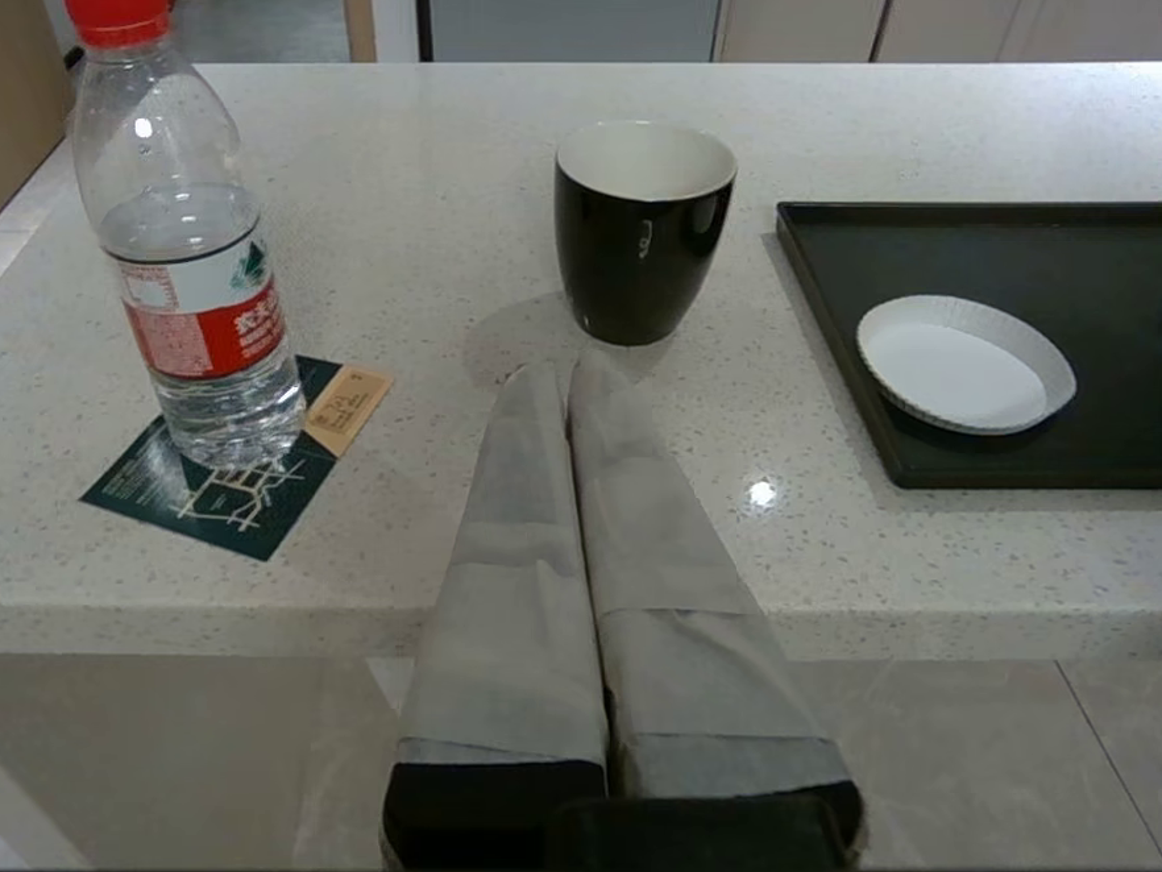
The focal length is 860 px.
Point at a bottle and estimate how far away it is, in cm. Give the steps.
Location: (170, 204)
Edge pixels: (98, 237), (250, 193)
Size in pixels = sqrt((250 - 98)^2 + (237 - 193)^2) = 158 px
Actual size ≈ 5.8 cm
Depth = focal length * actual size / size in pixels = 860 * 5.8 / 158 = 31.6 cm
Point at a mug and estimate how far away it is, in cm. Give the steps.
Location: (644, 171)
Edge pixels: (640, 343), (648, 121)
Size in pixels = sqrt((648 - 640)^2 + (343 - 121)^2) = 222 px
Actual size ≈ 12.3 cm
Depth = focal length * actual size / size in pixels = 860 * 12.3 / 222 = 47.6 cm
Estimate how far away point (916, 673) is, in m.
1.260
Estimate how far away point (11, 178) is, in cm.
249.2
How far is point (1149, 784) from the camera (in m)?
1.136
